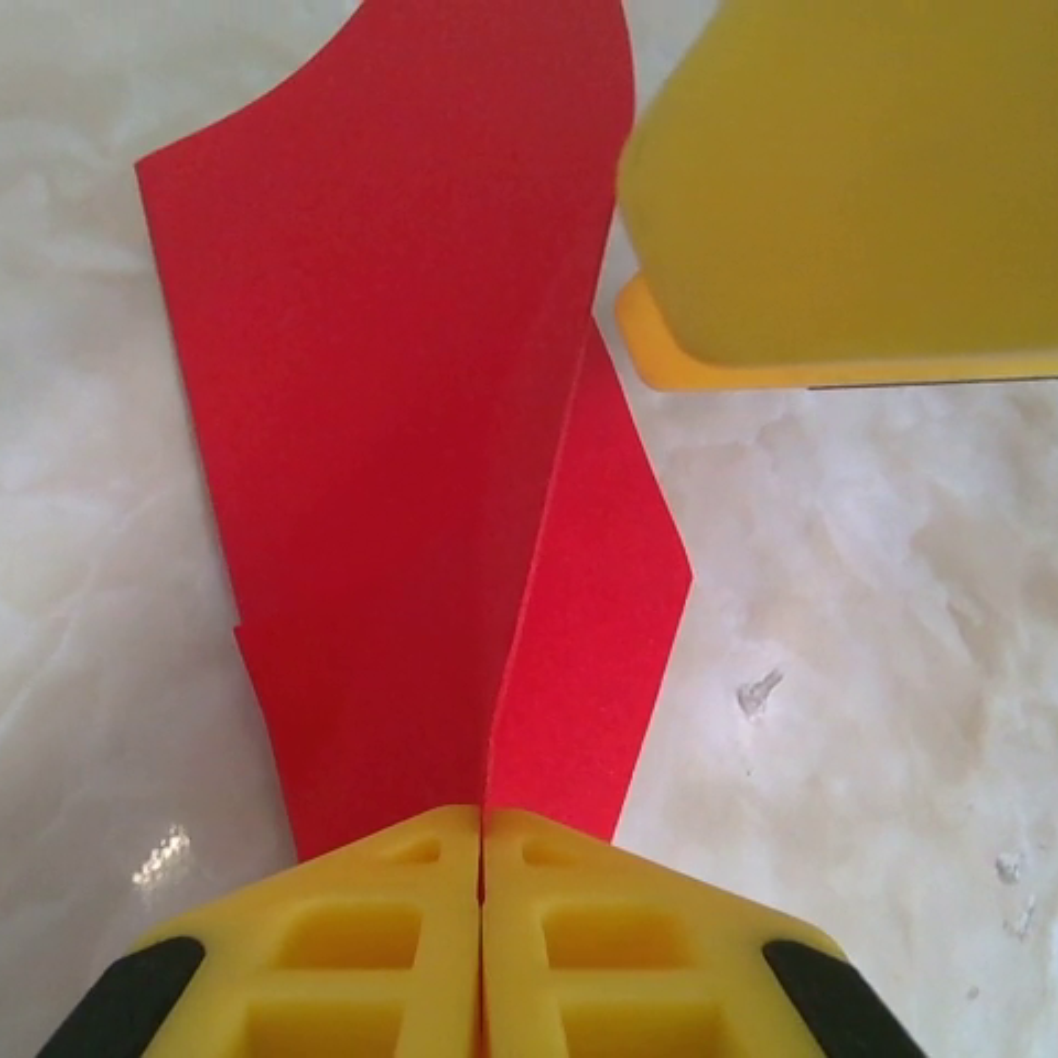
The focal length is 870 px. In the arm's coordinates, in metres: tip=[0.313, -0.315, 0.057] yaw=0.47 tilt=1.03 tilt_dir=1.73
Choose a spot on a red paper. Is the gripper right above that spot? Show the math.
Red paper: pixel (382, 241)
Going straight down, the gripper lands at: (351, 892)
Gap right in the picture ≈ -0.010 m (as if seen from straight overhead; perspective puts the point's pixel right of the landing spot)
Gap up in the picture ≈ 0.107 m
Picture right, in the arm's axes = (cos(yaw), sin(yaw)) = (cos(0.47), sin(0.47)) = (0.892, 0.453)
Picture up, in the arm's axes = (-sin(yaw), cos(yaw)) = (-0.453, 0.892)
Move = gap right · picture right + gap up · picture up = -0.010 · (0.892, 0.453) + 0.107 · (-0.453, 0.892) = (-0.057, 0.091) m
New position = tip + move = (0.313, -0.315) + (-0.057, 0.091) = (0.256, -0.224) m
Length of the move = √((-0.057)² + 0.091²) = 0.107 m
Lined up (within 0.02 m)? 0.107 ≥ 0.02, so no
